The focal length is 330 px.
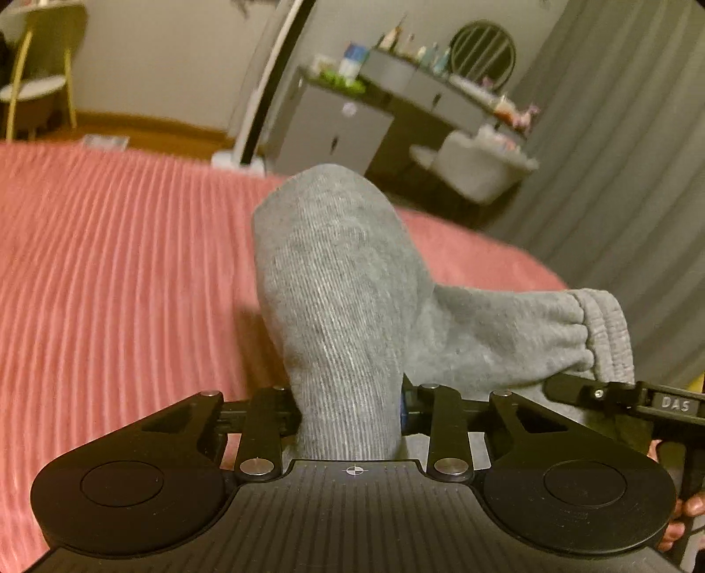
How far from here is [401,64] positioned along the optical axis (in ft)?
3.771

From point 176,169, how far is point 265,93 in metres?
1.130

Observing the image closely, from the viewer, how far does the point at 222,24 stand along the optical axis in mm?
1105

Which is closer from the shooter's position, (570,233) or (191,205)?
(191,205)

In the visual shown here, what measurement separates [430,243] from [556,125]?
1.439m

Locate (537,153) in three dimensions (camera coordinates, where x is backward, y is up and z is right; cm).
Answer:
(-142.7, 71.5, 90.8)

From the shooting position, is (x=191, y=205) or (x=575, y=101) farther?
(x=575, y=101)

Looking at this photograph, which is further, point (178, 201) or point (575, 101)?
point (575, 101)

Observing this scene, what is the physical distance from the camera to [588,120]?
1.152 metres

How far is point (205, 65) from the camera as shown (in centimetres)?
122.8

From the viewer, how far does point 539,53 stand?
1.379m

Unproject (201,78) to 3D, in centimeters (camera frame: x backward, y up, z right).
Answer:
(-127.1, 107.5, -79.4)

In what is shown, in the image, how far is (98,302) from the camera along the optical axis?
0.675ft

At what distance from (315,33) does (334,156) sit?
660 millimetres

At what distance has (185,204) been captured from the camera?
319 millimetres

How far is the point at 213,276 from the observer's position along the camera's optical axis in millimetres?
274

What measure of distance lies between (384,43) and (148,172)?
1457 millimetres

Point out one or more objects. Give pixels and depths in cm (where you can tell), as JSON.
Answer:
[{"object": "pink bed", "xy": [110, 264], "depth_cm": 23.2}, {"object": "pants", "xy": [348, 282]}]
